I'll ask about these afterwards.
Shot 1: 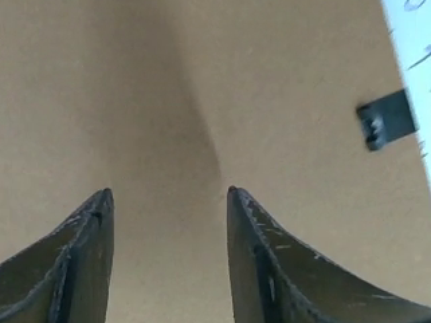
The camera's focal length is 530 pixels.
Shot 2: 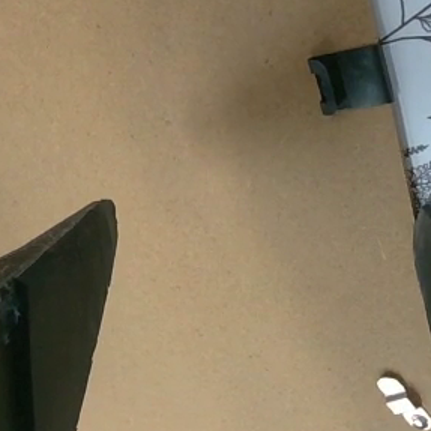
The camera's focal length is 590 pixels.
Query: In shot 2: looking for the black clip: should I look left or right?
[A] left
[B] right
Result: B
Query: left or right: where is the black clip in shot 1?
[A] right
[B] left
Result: A
